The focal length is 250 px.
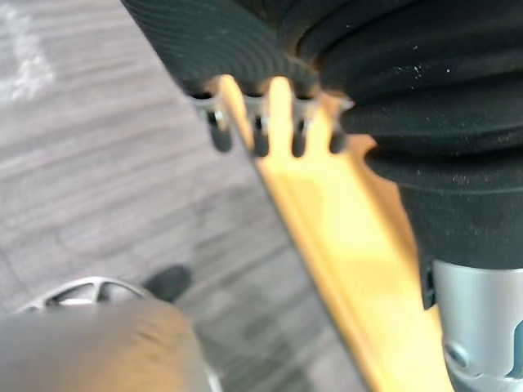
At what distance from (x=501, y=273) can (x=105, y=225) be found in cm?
59.7

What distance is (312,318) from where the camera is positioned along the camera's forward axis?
0.585m

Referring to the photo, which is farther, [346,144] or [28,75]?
[28,75]

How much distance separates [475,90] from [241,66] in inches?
3.06

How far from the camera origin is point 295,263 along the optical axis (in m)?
0.599

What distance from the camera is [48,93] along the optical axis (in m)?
0.537

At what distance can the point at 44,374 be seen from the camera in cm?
10.5

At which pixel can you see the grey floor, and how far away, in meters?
[99,163], 0.532 meters

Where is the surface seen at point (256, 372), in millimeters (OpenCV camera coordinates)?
(-26, 362, 530)

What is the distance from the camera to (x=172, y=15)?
0.075 meters

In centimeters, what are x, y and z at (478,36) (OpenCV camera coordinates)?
(3.9, -3.1, 4.5)

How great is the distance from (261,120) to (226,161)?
45.7 cm

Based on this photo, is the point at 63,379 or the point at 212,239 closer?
the point at 63,379

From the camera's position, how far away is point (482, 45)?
0.045 m

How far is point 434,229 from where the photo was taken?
0.075 meters

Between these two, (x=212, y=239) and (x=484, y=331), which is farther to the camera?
(x=212, y=239)

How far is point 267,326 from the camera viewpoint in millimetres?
555

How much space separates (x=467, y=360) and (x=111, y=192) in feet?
1.969
